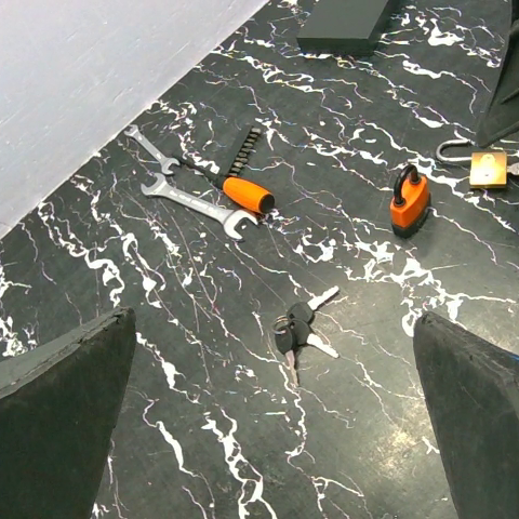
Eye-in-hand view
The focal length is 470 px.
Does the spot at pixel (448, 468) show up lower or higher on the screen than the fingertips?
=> lower
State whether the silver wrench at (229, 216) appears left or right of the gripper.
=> left
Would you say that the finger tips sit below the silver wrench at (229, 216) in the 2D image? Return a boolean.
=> true
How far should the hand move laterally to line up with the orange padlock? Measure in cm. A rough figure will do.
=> right by 12 centimetres
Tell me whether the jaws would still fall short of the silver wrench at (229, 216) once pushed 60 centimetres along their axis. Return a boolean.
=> false
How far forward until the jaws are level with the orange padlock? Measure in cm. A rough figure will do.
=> 22 centimetres
